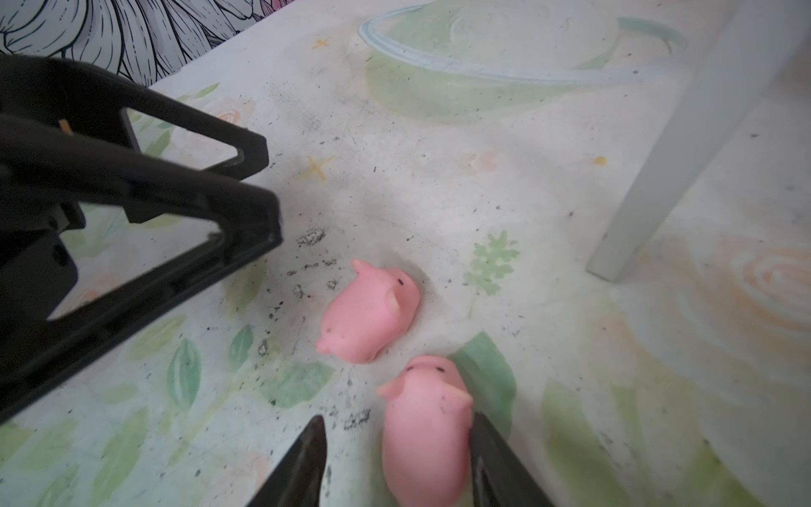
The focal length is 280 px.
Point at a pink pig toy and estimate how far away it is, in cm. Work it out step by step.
Pixel: (370, 314)
Edge pixels: (334, 299), (405, 331)
Span in pixels = √((405 - 334)² + (331 - 299)²) = 78 px
Real span ≈ 3.3 cm
Depth = focal length · real span / span in pixels = 280 · 3.3 / 78 = 11.8 cm
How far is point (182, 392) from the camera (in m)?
0.145
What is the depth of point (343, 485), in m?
0.111
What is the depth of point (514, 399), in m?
0.112
